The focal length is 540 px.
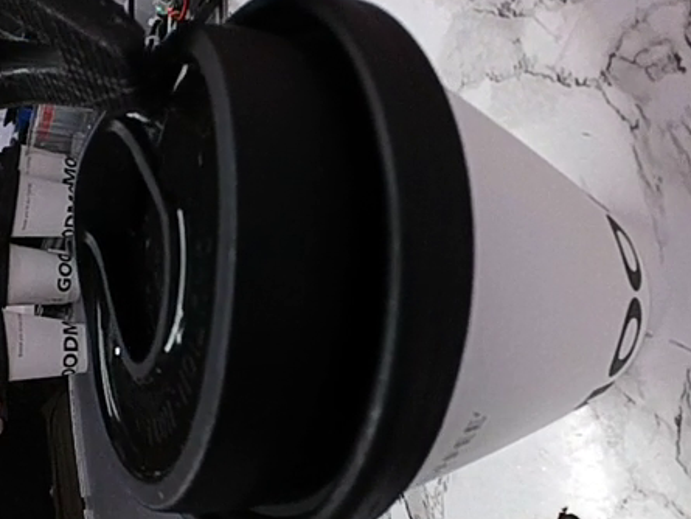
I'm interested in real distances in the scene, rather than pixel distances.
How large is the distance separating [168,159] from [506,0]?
0.523 ft

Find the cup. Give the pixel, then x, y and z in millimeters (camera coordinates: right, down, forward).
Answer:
(528, 302), at (25, 6, 70)

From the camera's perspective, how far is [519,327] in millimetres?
68

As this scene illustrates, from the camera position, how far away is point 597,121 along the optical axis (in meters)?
0.147

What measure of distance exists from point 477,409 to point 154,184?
0.171 ft

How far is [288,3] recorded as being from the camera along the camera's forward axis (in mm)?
67

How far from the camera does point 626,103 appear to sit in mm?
140

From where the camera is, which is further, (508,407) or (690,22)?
(690,22)

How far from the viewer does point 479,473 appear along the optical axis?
16.7cm

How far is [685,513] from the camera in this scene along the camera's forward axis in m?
0.112

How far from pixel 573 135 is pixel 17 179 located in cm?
65.1

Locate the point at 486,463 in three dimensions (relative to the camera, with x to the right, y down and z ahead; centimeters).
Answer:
(4.6, 6.8, 16.5)

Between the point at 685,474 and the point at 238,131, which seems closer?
the point at 238,131

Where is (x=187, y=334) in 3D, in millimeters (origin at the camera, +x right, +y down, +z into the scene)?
(-18, 8, 59)

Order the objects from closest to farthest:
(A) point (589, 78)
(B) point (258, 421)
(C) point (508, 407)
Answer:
(B) point (258, 421) → (C) point (508, 407) → (A) point (589, 78)

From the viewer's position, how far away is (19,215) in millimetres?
581

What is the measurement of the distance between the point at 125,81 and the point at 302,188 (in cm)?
3.6

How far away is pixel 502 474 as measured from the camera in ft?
0.525
